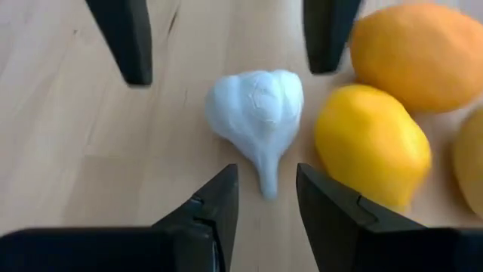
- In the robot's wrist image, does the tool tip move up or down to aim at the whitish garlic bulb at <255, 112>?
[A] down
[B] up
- B
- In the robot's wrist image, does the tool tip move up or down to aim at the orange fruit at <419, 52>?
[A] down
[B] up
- B
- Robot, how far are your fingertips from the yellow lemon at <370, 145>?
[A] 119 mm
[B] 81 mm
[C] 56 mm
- C
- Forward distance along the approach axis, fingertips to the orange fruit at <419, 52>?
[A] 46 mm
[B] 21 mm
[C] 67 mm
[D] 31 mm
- A
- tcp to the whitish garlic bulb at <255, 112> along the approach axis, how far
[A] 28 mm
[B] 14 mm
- A
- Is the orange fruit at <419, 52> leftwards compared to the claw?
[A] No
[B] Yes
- A
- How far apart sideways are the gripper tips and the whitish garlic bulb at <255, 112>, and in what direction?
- left 3 mm
